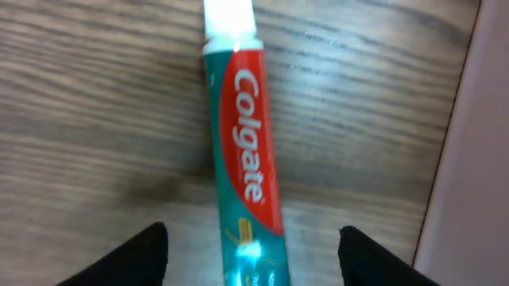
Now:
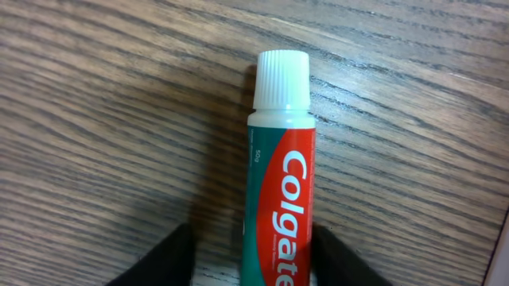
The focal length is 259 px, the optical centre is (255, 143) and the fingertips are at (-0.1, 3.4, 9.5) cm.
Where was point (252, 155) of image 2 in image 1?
[209, 80]
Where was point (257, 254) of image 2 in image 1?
[225, 168]
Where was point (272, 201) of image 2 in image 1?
[230, 118]
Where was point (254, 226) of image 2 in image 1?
[219, 143]
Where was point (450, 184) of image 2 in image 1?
[398, 95]
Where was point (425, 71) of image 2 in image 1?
out of view
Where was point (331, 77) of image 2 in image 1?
[279, 7]
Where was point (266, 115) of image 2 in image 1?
[215, 41]
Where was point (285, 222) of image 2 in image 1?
[245, 136]
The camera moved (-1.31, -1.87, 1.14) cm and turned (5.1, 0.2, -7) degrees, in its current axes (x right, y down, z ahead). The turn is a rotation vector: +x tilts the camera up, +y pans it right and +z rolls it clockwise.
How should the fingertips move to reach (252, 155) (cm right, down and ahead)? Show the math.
In image 1: (209, 80)
Lens distortion: small
Corrected for the turn = (209, 80) rotated by (-5.1, -0.2, 7) degrees = (215, 99)
Parallax in y = 99 - 155 = -56 px
Pixels from centre = 99 - 143 = -44 px
Depth = (focal length * move down - pixels from centre * move ahead) / parallax = (259 * (-1.87) - (-44) * 1.14) / (-56) = (-484.33 - (-50.16)) / (-56) = -434.17 / (-56) = 7.8 cm
Right of the camera = (x - centre x) * depth / focal length = (252 - 255) * 7.8 / 259 = -0.1 cm
Down from the camera = (y - centre y) * depth / focal length = (155 - 143) * 7.8 / 259 = 0.4 cm
From the fingertips = (right, down, depth) - fingertips = (-0.1, 0.4, 7.8) - (-0.1, 3.4, 9.5) = (0.0, -3.0, -1.7) cm
Between the fingers? no
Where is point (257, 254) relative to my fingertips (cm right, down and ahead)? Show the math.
In image 1: (225, 168)
Lens distortion: small
Corrected for the turn = (225, 168) rotated by (-5.1, -0.2, 7) degrees = (219, 188)
Parallax in y = 188 - 254 = -66 px
Pixels from centre = 188 - 143 = 45 px
Depth = (focal length * move down - pixels from centre * move ahead) / parallax = (259 * (-1.87) - 45 * 1.14) / (-66) = (-484.33 - 51.3) / (-66) = -535.63 / (-66) = 8.1 cm
Right of the camera = (x - centre x) * depth / focal length = (257 - 255) * 8.1 / 259 = 0.1 cm
Down from the camera = (y - centre y) * depth / focal length = (254 - 143) * 8.1 / 259 = 3.5 cm
From the fingertips = (right, down, depth) - fingertips = (0.1, 3.5, 8.1) - (-0.1, 3.4, 9.5) = (0.2, 0.1, -1.4) cm
Between the fingers? yes
